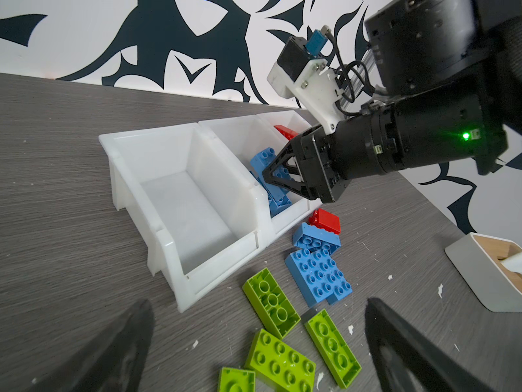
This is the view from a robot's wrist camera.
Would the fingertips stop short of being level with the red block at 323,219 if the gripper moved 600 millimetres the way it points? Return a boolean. false
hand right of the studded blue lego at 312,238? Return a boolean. false
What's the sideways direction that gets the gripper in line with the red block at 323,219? right
